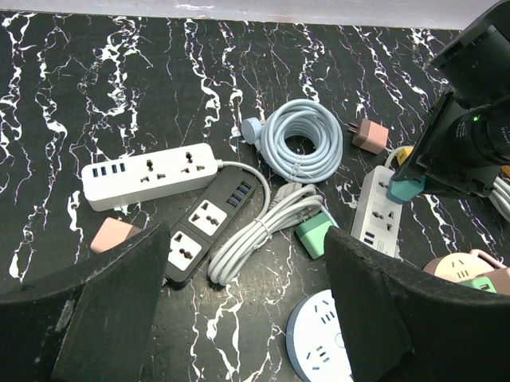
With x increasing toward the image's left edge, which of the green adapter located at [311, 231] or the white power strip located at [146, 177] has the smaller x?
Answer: the green adapter
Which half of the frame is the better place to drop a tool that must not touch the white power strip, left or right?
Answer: right
